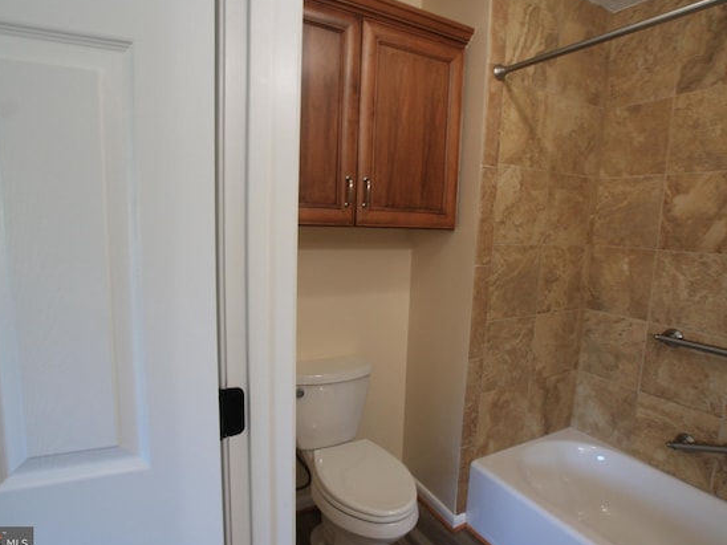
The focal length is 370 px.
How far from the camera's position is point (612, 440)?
1863 mm

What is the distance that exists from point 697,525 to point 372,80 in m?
2.21

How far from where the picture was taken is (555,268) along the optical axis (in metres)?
1.80

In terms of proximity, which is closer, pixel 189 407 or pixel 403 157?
pixel 189 407

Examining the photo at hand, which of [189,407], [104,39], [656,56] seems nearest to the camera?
[104,39]

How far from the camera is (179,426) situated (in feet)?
2.08

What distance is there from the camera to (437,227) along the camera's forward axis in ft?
5.27

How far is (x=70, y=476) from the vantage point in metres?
0.59

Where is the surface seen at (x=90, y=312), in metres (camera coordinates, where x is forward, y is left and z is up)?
(0.57, 0.42, -0.06)

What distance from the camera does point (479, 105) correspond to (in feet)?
4.99

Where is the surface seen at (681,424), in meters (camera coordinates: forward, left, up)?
(1.60, -1.37, -0.66)

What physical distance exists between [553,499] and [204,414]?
181cm

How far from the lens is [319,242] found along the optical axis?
66.9 inches

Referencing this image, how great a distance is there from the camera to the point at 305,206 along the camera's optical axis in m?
1.33

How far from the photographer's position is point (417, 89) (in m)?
1.47

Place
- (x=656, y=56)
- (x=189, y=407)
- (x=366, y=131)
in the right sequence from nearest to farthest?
(x=189, y=407) → (x=366, y=131) → (x=656, y=56)

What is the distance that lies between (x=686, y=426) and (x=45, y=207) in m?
2.24

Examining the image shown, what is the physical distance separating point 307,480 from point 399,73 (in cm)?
187

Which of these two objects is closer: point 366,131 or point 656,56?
point 366,131

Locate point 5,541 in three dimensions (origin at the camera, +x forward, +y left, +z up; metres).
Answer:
(0.57, 0.54, -0.41)

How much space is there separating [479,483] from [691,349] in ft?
3.50

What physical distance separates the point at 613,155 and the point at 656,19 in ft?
2.68

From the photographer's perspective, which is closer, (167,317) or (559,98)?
(167,317)
